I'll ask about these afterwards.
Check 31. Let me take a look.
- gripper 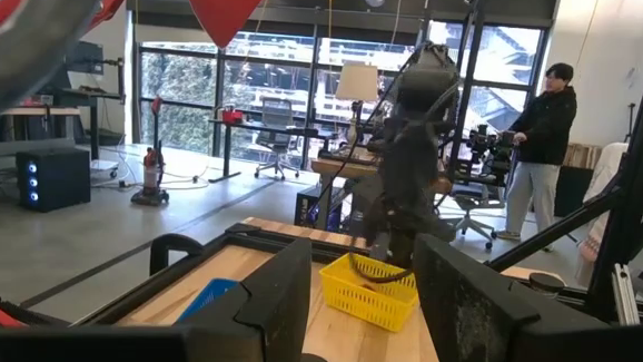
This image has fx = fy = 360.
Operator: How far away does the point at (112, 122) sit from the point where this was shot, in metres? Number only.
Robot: 4.84
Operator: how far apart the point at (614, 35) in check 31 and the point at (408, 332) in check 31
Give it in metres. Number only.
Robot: 4.23
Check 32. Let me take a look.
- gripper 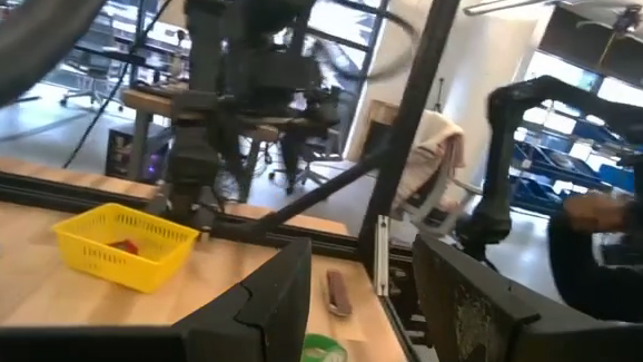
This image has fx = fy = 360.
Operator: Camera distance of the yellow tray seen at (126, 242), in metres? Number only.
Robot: 0.55
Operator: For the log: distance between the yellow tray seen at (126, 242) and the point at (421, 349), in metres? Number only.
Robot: 0.47
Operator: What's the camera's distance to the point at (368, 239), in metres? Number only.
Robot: 0.71
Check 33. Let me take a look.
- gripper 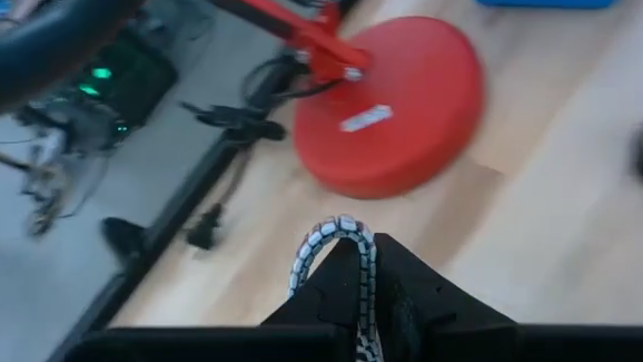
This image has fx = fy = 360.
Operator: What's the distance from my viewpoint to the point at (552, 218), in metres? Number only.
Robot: 0.18
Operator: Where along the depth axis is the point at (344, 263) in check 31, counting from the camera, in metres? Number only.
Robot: 0.63
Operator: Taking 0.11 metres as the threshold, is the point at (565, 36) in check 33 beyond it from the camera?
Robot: yes
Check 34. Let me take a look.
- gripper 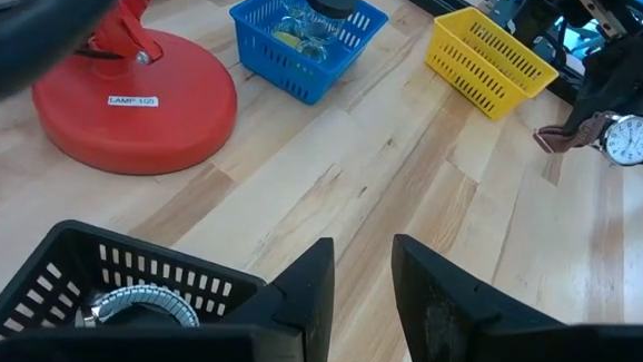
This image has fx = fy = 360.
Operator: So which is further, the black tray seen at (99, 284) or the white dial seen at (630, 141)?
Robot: white dial
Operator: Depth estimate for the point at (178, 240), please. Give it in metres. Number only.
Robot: 0.25
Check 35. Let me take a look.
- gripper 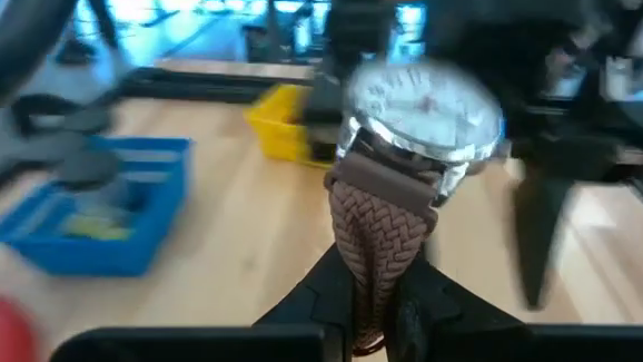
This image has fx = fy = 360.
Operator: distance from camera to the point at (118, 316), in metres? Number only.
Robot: 0.28
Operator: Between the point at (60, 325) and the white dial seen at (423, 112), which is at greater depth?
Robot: point at (60, 325)
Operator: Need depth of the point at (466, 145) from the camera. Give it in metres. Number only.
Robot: 0.07
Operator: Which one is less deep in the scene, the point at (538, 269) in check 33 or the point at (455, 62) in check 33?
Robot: point at (538, 269) in check 33
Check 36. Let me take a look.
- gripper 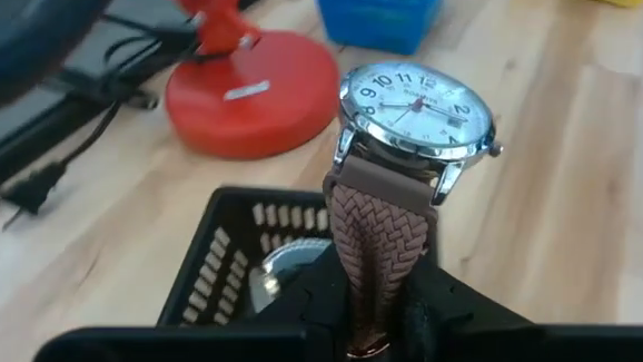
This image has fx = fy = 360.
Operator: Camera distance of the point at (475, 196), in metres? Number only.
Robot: 0.24
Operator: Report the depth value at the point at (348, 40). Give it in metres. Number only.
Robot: 0.36
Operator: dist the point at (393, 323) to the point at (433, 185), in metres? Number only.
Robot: 0.03
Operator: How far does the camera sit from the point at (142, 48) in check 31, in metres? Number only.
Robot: 5.21
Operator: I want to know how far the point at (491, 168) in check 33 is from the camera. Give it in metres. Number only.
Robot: 0.21
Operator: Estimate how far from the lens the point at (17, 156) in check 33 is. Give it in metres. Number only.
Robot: 2.36
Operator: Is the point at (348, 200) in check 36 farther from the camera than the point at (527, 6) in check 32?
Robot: no
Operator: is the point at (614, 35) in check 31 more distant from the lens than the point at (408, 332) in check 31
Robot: yes
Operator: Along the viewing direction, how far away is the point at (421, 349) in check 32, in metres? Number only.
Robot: 0.51
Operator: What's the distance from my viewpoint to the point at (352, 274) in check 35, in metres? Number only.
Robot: 0.08
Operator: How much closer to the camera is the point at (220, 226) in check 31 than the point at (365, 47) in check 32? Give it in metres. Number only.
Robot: 0.88
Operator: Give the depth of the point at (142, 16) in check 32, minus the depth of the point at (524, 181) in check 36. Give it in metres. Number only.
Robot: 3.78
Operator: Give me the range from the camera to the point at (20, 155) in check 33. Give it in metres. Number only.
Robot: 2.34
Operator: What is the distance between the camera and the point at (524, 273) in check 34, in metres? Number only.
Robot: 0.32
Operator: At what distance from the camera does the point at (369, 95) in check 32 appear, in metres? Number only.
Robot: 4.27
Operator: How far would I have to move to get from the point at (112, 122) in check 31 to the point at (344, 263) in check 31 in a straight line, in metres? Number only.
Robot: 5.13
